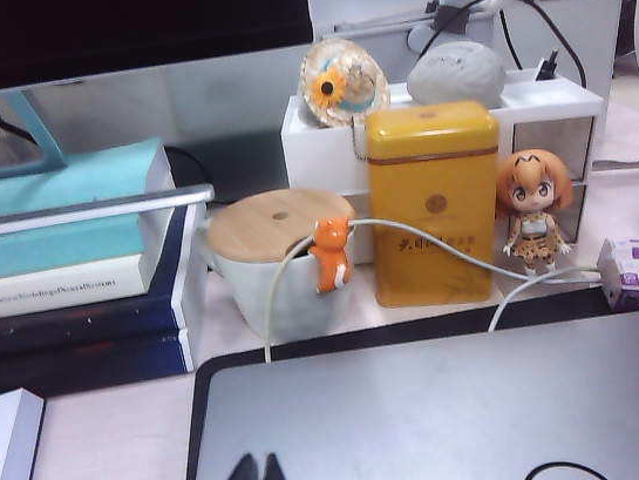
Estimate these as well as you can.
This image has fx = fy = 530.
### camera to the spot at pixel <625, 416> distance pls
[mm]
The camera is 240 mm from the spot at pixel <625, 416>.

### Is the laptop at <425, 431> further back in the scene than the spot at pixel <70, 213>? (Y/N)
N.

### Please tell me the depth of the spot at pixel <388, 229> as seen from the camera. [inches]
Maybe 14.7 in.

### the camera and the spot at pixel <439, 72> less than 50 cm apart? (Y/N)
Y.

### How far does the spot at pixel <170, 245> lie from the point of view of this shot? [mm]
Looks like 421 mm.

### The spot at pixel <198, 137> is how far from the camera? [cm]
Somewhere near 57.5 cm.

